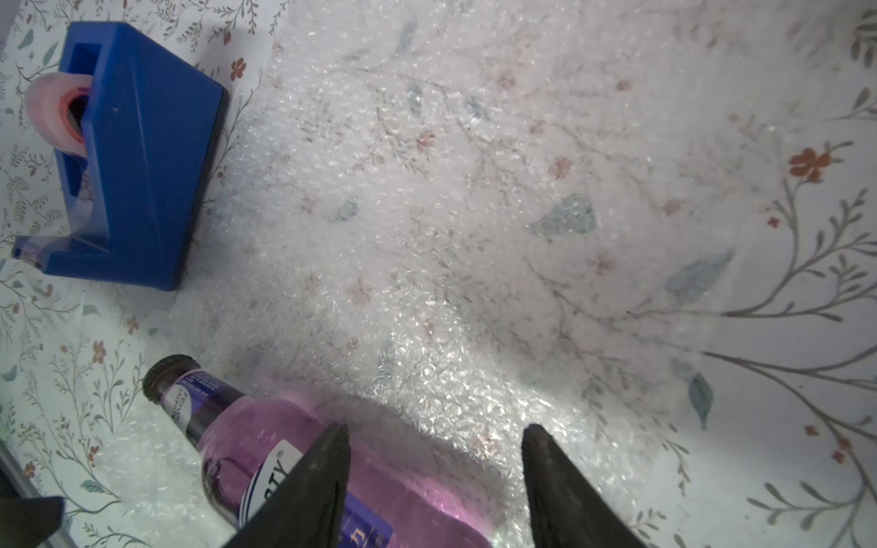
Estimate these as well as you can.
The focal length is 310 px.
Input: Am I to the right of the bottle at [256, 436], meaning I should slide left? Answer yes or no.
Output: Yes
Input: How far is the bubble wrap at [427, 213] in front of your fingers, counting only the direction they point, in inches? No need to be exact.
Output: The forward distance from the fingertips along the gripper's pointing direction to the bubble wrap at [427, 213] is 4 in.
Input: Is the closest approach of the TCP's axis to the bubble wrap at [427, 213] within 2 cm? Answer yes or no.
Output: No
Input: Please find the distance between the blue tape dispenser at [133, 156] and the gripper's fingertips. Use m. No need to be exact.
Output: From the end effector fingertips to the blue tape dispenser at [133, 156] it is 0.25 m.
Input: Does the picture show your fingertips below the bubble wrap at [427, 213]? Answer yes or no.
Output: Yes.
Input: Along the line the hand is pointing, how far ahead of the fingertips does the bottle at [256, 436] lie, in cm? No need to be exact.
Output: Projected onto the approach axis, the distance from the fingertips to the bottle at [256, 436] comes to 3 cm.
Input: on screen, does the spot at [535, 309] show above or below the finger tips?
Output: The spot at [535, 309] appears above the finger tips in the image.
